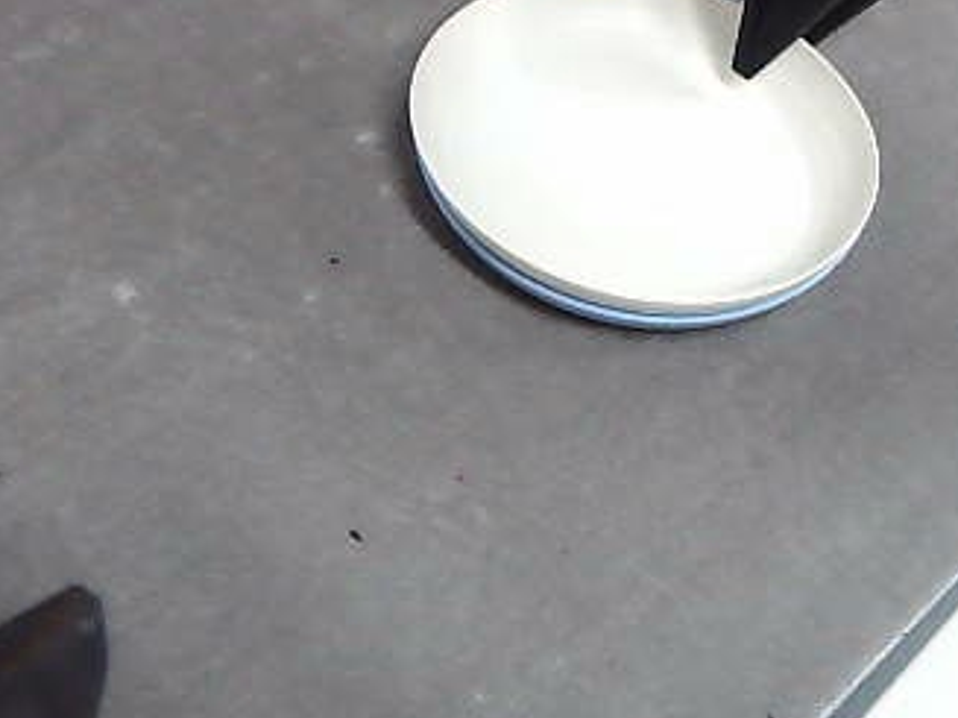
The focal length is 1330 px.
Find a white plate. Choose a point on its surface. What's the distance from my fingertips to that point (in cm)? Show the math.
Where the fingertips would meet: pixel (613, 616), depth ≈ 12.3 cm
White plate: pixel (590, 133), depth ≈ 58.4 cm
Forward = object depth − fingertip depth = 58.4 − 12.3 = 46.1 cm
Right of the fingertips ≈ -0.6 cm
Down from the fingertips ≈ -10.2 cm
Distance = √(forward² + right² + down²) = √(46.1² + (-0.6)² + (-10.2)²) = 47.2 cm
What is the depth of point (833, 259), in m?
0.539
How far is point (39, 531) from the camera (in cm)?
45.0
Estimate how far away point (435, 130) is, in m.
0.552
